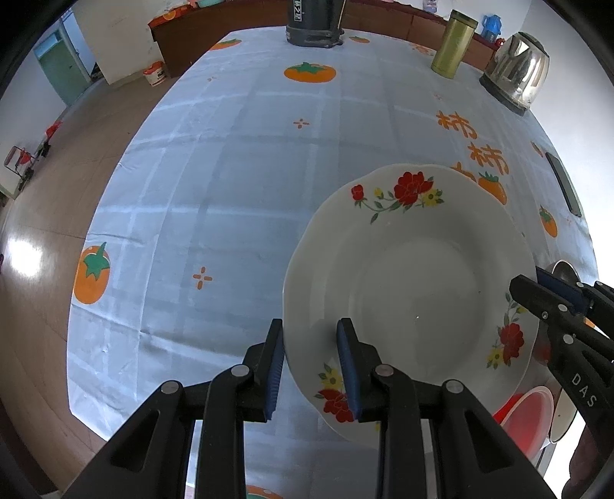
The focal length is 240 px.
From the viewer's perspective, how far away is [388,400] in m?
0.06

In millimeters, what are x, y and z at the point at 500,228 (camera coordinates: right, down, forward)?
(132, -25, 122)

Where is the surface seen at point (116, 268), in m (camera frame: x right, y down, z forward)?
(-0.227, 0.004, 0.209)

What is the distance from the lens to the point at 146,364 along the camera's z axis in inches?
7.08

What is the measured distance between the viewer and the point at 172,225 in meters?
0.22

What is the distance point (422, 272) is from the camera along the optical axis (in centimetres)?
13.9

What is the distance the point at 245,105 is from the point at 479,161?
358 mm

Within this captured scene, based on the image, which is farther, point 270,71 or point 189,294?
point 270,71

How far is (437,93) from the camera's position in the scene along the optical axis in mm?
309

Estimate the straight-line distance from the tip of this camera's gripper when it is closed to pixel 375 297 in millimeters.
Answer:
43

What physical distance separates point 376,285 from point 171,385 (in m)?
0.12

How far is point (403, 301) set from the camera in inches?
5.37

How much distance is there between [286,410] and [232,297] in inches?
4.33

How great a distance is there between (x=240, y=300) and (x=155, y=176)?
0.21 metres

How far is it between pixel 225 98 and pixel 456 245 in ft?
1.23

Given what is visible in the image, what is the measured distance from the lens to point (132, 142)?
270 millimetres

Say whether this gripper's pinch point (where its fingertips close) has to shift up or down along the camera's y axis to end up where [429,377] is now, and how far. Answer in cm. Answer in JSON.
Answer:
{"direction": "down", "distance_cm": 3.8}

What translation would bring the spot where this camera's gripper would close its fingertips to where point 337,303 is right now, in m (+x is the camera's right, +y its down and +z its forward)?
(0.016, -0.013, -0.002)

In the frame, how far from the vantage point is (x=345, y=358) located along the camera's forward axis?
0.09 m

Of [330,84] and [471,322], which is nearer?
[471,322]

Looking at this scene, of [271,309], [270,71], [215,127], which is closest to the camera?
[271,309]

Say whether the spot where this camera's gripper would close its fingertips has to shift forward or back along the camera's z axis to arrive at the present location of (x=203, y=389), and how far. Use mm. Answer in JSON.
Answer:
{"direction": "back", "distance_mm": 62}

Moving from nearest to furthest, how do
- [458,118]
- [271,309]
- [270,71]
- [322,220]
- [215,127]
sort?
[322,220], [271,309], [215,127], [458,118], [270,71]

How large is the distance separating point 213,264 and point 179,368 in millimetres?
106

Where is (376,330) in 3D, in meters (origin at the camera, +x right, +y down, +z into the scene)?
(0.040, 0.040, 0.133)

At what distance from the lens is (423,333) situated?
13.2cm

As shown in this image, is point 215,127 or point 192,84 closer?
point 215,127
